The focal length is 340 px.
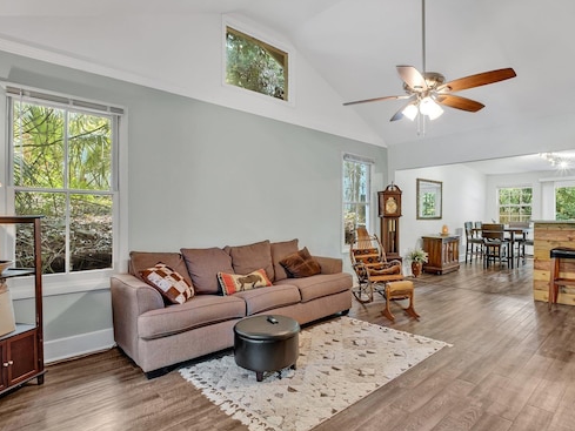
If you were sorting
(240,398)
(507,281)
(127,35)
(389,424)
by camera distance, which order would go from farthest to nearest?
(507,281), (127,35), (240,398), (389,424)

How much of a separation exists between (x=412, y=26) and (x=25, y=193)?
435 centimetres

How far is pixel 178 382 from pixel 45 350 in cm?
128

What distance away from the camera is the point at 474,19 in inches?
146

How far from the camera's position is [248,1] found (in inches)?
152

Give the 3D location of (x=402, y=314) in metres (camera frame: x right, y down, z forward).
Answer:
(1.45, 1.24, 4.13)

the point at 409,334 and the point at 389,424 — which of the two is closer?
the point at 389,424

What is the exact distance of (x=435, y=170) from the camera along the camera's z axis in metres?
7.83

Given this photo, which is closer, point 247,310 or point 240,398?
point 240,398

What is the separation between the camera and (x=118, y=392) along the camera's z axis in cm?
249

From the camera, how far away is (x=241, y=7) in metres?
4.02

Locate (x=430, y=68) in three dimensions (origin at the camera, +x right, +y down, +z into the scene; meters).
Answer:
(1.92, -1.96, 4.47)

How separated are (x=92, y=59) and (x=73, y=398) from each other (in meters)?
2.84

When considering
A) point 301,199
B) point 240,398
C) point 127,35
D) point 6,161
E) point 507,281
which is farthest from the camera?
point 507,281

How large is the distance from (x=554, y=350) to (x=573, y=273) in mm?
2167

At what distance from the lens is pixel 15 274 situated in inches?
99.5

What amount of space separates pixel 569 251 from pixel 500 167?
5.45 meters

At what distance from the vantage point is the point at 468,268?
24.6 feet

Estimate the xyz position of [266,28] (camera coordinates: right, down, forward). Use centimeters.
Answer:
(-26, -244, 455)

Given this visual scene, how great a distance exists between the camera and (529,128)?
186 inches

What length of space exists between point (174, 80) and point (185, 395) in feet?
10.0

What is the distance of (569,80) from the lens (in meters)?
3.92
